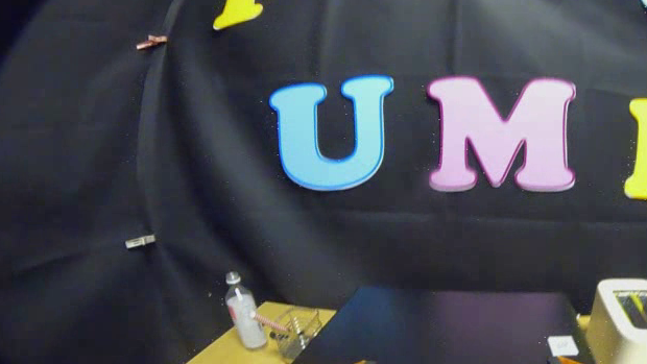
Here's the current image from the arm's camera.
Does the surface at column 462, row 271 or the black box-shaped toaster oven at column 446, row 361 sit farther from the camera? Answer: The surface at column 462, row 271.
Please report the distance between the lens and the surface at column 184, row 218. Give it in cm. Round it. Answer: 99 centimeters.
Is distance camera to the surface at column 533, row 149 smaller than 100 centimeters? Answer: Yes.
